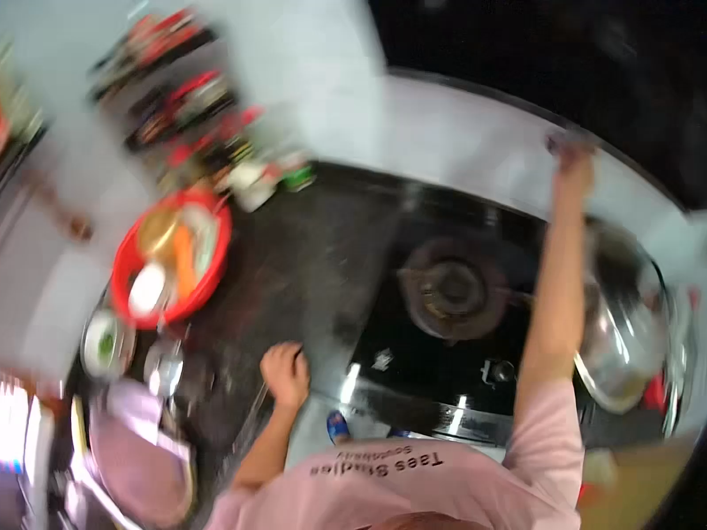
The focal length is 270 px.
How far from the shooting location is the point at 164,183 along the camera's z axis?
62.4 centimetres

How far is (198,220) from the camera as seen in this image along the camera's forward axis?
636 mm

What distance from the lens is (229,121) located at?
23.46 inches

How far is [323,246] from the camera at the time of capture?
0.693m

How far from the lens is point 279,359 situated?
517 mm

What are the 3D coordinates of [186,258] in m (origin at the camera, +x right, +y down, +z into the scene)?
(-0.412, -0.016, 0.585)

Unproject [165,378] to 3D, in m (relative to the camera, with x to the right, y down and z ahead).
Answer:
(-0.383, 0.244, 0.433)

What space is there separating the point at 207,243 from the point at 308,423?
0.966 m

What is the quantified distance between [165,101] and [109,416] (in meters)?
0.869

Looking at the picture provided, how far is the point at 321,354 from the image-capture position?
52.8 centimetres

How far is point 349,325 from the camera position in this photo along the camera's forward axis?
1.890 feet

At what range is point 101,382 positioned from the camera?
1.378ft

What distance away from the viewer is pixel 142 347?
1.800 feet

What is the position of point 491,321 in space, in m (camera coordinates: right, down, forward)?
(0.303, 0.121, 0.530)
